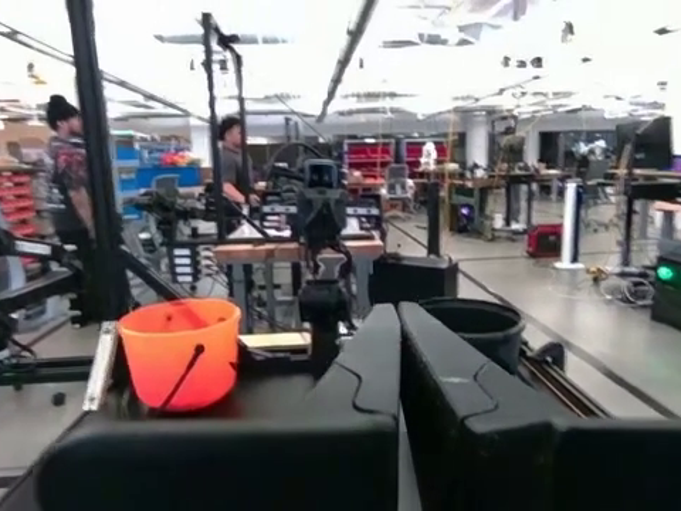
**Question:** does the point at column 571, row 234 sit closer to the lens than the point at column 90, row 83 does
Answer yes or no.
**Answer:** No

**Question:** does the point at column 595, row 203 sit closer to the lens than the point at column 322, row 26 does
Answer yes or no.
**Answer:** No

**Question:** How much distance lies between the point at column 90, row 83 and the point at column 571, row 129, point to point?
**Answer:** 5.2 m

**Question:** Depth estimate for the point at column 308, row 71, please.
**Answer:** 4.6 m

**Question:** What's the distance to the point at column 571, row 129 from the camera position?
**Answer:** 4.9 m

